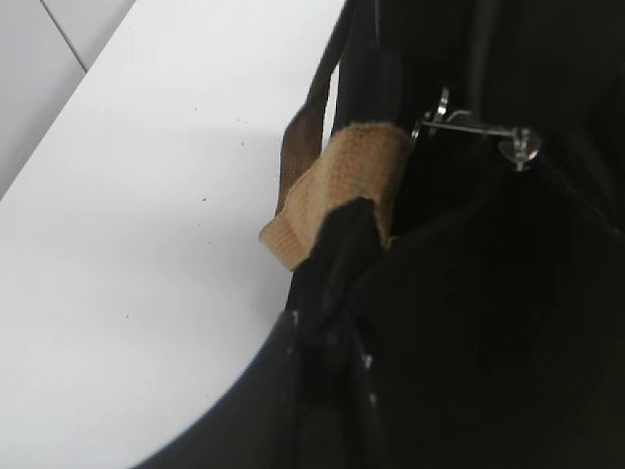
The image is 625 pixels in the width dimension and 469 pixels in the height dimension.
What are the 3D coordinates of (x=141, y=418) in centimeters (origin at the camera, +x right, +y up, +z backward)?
(-11.1, -12.6, -30.9)

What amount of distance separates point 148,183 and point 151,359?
0.156 meters

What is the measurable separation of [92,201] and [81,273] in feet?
0.224

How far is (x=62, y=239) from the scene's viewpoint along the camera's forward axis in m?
0.390

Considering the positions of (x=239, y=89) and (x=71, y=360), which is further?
(x=239, y=89)

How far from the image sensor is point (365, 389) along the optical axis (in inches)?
3.23

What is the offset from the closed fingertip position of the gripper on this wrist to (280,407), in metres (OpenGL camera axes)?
(-0.008, 0.003, 0.043)

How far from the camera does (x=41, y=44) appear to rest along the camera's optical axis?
0.479m

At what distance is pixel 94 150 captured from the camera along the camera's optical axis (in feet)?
1.443

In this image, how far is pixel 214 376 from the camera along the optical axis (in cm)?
31.9

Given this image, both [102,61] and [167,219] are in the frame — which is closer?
[167,219]

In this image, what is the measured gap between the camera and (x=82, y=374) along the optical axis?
1.073ft

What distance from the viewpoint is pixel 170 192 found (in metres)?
0.407

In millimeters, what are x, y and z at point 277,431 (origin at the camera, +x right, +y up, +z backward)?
(-6, -31, -70)

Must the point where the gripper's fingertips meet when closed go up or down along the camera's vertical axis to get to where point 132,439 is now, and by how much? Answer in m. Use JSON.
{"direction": "down", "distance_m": 0.104}

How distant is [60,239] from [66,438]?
0.156 meters

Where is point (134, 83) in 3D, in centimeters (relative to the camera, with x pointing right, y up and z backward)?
(-18.2, 13.8, -48.5)

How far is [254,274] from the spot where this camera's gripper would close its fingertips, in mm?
243

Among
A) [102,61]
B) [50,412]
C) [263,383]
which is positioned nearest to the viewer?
[263,383]

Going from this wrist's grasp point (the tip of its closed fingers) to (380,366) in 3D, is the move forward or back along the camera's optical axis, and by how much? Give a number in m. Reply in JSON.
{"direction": "back", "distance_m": 0.031}

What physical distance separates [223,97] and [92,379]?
27.2cm

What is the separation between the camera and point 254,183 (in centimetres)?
40.5

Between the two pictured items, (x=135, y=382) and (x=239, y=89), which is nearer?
(x=135, y=382)

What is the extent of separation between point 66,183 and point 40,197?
0.95 inches

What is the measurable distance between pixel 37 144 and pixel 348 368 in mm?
502

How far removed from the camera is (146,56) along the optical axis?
0.505m

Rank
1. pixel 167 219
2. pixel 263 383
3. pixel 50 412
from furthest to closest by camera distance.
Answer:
pixel 167 219
pixel 50 412
pixel 263 383
